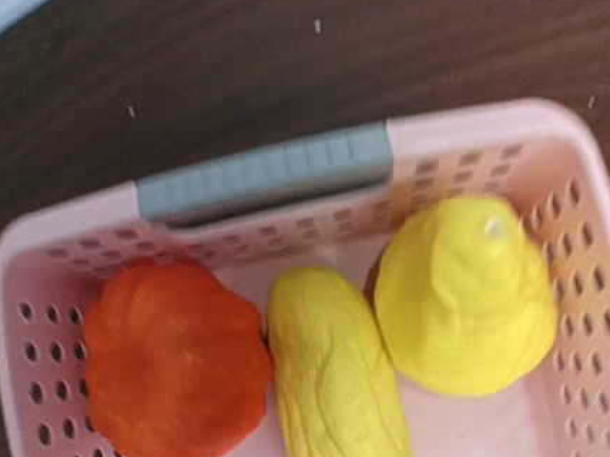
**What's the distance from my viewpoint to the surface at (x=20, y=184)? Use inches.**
9.8

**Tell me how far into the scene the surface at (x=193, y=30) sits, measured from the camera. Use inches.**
10.1

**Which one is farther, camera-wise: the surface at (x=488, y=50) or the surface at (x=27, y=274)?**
surface at (x=488, y=50)

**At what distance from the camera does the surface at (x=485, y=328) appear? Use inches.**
5.4

